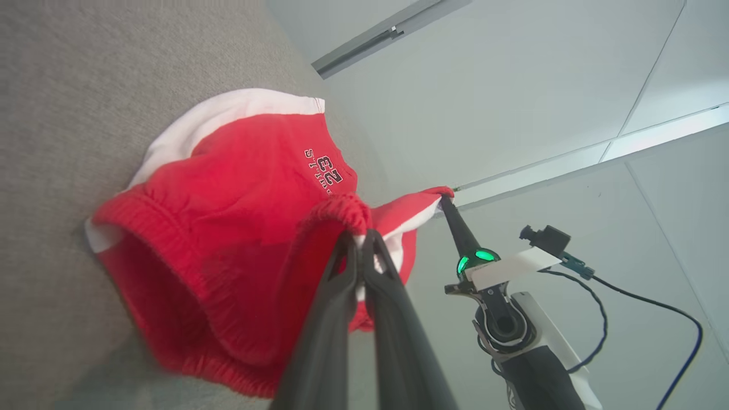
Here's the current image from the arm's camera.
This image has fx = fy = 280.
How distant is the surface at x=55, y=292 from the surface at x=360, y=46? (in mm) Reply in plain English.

Measured in 3D, the distance from the surface at x=360, y=46 to the surface at x=55, y=292 is 781 mm.

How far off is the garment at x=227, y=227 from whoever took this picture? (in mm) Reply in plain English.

The depth of the garment at x=227, y=227 is 164 mm.

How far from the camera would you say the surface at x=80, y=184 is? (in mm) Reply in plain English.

As far as I can tell, the surface at x=80, y=184 is 122 mm from the camera.

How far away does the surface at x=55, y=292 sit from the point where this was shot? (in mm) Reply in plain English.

The distance between the camera and the surface at x=55, y=292 comes out to 108 mm.

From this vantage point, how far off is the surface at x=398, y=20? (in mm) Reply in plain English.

The surface at x=398, y=20 is at a depth of 672 mm.

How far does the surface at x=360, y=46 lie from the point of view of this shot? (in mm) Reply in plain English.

The camera sees the surface at x=360, y=46 at a depth of 722 mm.

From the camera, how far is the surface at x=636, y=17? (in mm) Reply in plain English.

The z-distance from the camera to the surface at x=636, y=17 is 705 mm.

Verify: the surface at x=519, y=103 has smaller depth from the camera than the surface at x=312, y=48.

No

